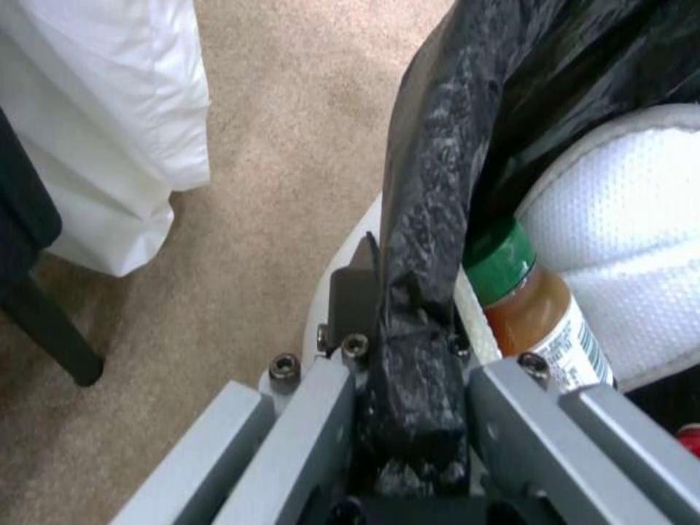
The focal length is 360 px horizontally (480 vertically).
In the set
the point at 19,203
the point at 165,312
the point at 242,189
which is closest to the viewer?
the point at 19,203

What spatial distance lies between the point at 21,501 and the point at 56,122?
25.2 cm

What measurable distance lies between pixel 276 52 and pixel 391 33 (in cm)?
24.3

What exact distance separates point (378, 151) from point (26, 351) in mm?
474

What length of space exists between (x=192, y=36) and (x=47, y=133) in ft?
0.397

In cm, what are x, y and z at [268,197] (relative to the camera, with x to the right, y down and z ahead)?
(-11.0, -6.5, 48.9)

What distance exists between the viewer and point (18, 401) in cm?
33.1

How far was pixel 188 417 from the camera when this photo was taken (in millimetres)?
367

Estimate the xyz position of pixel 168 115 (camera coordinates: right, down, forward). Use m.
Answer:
(-0.120, -0.073, 0.236)

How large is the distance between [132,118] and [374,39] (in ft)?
1.832

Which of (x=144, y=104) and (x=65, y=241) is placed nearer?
(x=144, y=104)

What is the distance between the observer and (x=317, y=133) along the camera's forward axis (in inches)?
21.85

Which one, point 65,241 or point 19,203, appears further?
point 65,241

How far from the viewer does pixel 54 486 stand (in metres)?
0.316

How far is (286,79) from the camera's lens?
0.577m

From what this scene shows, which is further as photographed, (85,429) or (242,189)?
(242,189)

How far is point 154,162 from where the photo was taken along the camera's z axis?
0.924 feet

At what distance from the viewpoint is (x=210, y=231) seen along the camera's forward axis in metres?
0.448

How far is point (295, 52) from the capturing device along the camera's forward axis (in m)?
0.605

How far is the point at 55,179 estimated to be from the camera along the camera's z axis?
0.876 ft

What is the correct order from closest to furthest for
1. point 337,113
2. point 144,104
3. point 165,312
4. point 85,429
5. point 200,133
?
1. point 144,104
2. point 200,133
3. point 85,429
4. point 165,312
5. point 337,113

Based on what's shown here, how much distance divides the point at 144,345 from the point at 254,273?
13.2 cm

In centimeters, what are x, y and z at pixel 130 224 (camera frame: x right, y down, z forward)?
(-21.4, -2.7, 34.6)
